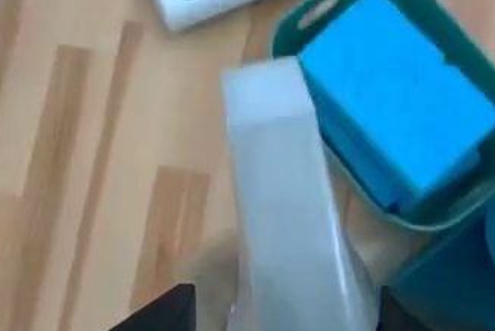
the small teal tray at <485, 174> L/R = right
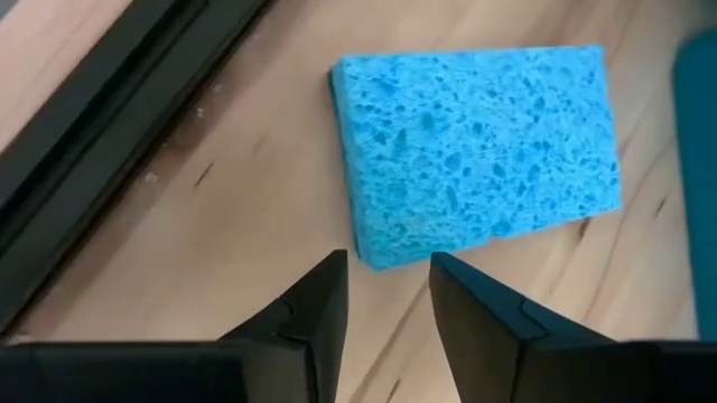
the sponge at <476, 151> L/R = right
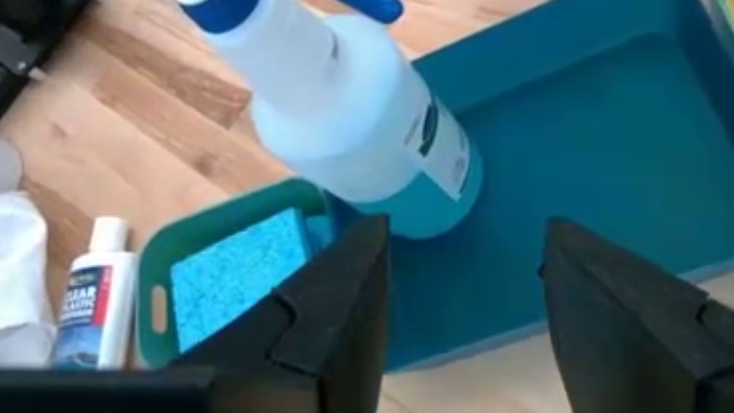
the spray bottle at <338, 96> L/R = left
